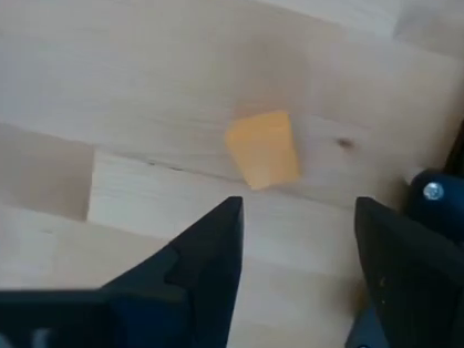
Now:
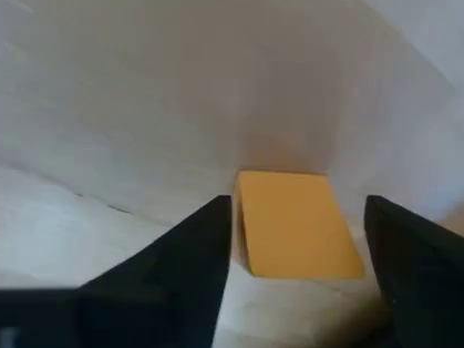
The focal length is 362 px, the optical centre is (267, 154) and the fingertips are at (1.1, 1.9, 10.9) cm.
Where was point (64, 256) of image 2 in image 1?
[156, 213]
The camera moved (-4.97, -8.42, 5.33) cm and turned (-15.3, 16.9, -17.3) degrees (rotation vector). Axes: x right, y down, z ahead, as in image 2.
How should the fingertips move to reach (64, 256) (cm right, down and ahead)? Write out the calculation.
Match in image 1: (156, 213)
Lens distortion: small
With the camera's turn undone = (156, 213) rotated by (15.3, -16.9, 17.3) degrees = (24, 58)
Disparity in y = 58 - 256 = -198 px
Pixels from centre = 58 - 154 = -96 px
Depth = (focal length * move down - pixels from centre * move ahead) / disparity = (362 * (-8.42) - (-96) * 5.33) / (-198) = (-3048.04 - (-511.68)) / (-198) = -2536.36 / (-198) = 12.8 cm
Right of the camera ~ -7.3 cm
Down from the camera ~ 3.7 cm
Offset = (right, down, depth) - fingertips = (-7.3, 3.7, 12.8) - (1.1, 1.9, 10.9) = (-8.4, 1.8, 1.9) cm
If I closed now, would that point be between the fingertips? no
